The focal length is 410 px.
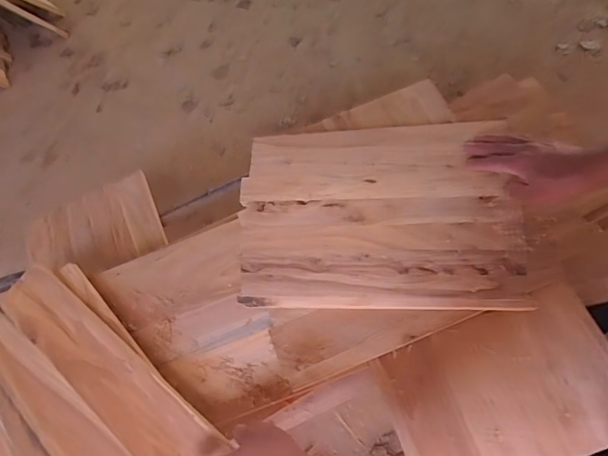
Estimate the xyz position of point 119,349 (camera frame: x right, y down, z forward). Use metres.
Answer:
(-0.269, 0.176, 0.591)

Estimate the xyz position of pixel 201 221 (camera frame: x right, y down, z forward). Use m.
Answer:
(-0.223, -0.015, 0.884)

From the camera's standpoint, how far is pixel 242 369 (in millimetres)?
600

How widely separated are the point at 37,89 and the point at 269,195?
1571mm

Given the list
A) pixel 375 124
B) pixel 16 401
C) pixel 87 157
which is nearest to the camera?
pixel 16 401

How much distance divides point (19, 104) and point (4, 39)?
39.3 cm

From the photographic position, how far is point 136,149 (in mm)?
1539

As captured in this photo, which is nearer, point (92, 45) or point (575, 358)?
point (575, 358)

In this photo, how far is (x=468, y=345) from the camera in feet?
1.829

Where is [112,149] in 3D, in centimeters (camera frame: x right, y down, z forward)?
(-72.5, -29.7, 152.4)

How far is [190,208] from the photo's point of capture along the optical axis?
882 mm

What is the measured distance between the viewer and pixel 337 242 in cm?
61.5

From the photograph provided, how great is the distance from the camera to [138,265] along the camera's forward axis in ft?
2.280

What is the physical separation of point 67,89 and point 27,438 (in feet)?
4.994

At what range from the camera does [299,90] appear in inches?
65.06

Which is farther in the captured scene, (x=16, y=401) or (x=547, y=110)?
(x=547, y=110)

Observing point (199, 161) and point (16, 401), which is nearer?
point (16, 401)

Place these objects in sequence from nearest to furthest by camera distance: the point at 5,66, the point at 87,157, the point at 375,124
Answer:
1. the point at 375,124
2. the point at 87,157
3. the point at 5,66

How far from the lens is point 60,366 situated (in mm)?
589

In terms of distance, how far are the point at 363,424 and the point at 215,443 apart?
2.385 ft

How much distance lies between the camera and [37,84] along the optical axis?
5.556 feet

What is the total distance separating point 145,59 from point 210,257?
4.622 feet

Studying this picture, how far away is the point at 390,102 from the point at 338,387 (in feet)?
1.628
